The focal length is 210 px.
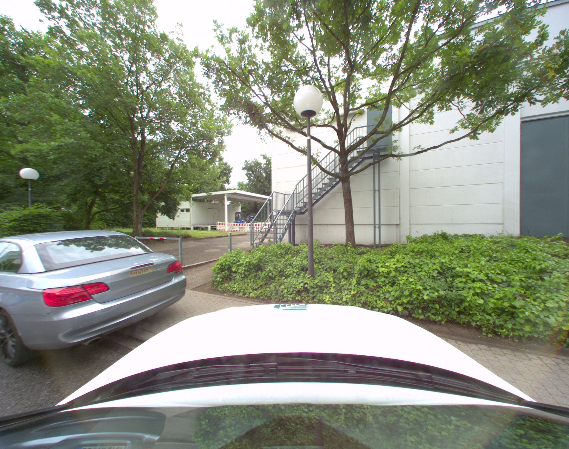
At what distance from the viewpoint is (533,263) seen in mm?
3034

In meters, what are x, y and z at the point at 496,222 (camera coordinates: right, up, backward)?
(7.84, 0.02, -8.03)

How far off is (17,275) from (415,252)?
6.14 meters

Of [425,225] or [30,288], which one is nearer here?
[30,288]

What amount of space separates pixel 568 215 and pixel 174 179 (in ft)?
60.4

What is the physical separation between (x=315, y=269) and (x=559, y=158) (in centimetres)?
972

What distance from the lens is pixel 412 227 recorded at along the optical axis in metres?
9.19

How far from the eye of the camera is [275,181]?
11.7 m

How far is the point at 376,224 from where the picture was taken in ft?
31.7

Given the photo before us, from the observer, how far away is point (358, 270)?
3842 millimetres

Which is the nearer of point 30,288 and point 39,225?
point 30,288

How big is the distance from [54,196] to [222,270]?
16.8 metres

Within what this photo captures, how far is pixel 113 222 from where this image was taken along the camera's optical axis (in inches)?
1240

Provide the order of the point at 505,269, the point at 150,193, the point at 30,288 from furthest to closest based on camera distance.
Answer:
the point at 150,193
the point at 505,269
the point at 30,288

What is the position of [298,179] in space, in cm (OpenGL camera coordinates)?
(52, 226, -1115)

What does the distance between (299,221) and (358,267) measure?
7.52 m

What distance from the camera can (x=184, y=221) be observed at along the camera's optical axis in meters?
27.3

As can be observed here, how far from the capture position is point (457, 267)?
325cm

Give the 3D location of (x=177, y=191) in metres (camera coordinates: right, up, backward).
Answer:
(-8.22, 2.30, -15.84)

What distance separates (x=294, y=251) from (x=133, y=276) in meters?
5.09

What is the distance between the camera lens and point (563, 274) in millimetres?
2913

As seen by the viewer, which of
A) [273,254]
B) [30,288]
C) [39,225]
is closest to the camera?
[30,288]

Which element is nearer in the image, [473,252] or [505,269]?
[505,269]
